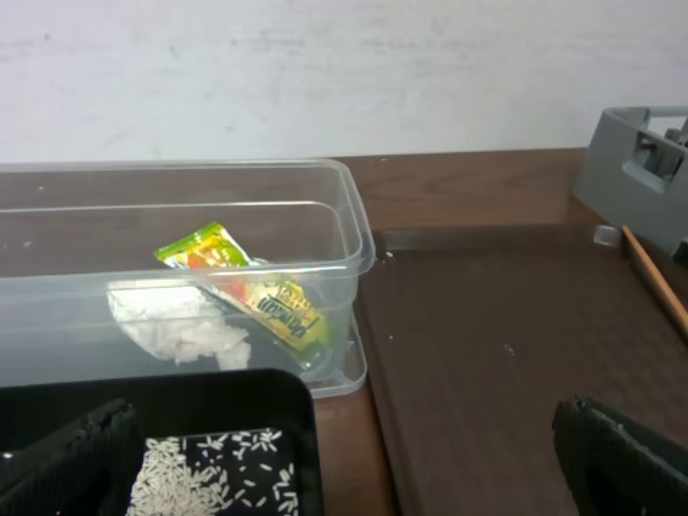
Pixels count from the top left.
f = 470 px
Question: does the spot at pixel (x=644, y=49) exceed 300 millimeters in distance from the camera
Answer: yes

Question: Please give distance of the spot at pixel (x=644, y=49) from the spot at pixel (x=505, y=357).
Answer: Around 540 millimeters, point to point.

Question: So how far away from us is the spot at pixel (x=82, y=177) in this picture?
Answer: Looks like 317 millimeters.

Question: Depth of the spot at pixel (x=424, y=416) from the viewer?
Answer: The depth is 279 millimeters.

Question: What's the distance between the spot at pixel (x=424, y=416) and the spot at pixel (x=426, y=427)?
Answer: Just about 8 millimeters.

